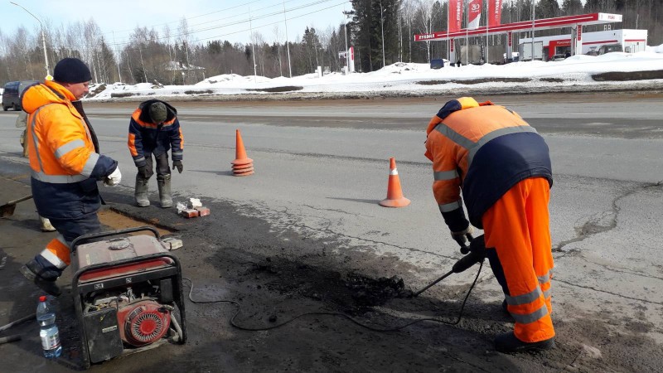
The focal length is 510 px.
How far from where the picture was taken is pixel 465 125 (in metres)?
3.27

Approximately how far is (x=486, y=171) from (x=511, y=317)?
1.40m

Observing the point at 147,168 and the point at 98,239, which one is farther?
the point at 147,168

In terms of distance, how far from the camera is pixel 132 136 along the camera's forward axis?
7.38m

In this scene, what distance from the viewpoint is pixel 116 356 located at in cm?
346

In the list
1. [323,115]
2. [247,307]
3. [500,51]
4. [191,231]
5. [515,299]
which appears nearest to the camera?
[515,299]

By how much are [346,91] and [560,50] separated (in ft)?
120

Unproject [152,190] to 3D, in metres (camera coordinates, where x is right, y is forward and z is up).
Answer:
(-3.18, 9.01, -0.07)

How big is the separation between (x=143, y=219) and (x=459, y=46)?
69467 millimetres

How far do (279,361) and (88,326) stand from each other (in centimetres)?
127

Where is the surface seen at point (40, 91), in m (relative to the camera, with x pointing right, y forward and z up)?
(-2.29, 3.97, 0.74)

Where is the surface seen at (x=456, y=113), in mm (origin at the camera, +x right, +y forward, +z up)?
(842, 3420, 495)

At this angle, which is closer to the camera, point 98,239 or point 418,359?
point 418,359

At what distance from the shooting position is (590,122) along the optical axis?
517 inches

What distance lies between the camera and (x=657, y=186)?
23.7 ft

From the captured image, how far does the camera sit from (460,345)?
3.54m

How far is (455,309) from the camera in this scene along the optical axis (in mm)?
4074

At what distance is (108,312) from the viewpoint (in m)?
3.30

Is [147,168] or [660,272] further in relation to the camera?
[147,168]

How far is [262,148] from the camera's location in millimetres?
12758

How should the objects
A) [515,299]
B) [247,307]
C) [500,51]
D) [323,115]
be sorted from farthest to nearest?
[500,51], [323,115], [247,307], [515,299]

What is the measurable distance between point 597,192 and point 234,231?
505 cm

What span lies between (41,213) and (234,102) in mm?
29419
